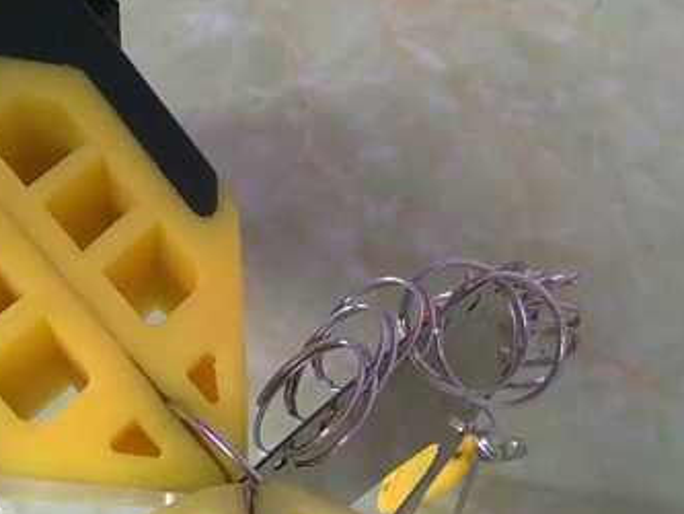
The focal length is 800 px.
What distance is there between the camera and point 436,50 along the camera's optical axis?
14.95 inches

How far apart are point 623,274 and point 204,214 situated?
0.24 m

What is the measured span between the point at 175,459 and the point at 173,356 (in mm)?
13

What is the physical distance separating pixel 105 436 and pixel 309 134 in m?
0.27

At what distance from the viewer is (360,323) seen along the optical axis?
1.006 feet

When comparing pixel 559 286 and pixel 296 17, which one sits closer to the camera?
pixel 559 286

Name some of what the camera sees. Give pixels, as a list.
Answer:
- yellow key (415,469)
- keyring (448,329)

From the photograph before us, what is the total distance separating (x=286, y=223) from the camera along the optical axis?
333 mm

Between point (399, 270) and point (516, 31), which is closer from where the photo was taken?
point (399, 270)

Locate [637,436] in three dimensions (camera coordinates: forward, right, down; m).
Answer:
(0.282, 0.097, 0.059)

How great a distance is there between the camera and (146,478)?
98mm

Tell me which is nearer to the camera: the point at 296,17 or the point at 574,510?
the point at 574,510

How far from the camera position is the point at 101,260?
9.8 centimetres

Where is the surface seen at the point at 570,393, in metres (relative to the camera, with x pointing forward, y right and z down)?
(0.291, 0.078, 0.047)

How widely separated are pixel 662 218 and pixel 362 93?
0.14 metres

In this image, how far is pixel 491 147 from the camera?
348 millimetres

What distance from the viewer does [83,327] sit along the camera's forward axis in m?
0.10

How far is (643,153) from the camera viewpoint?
0.34 m
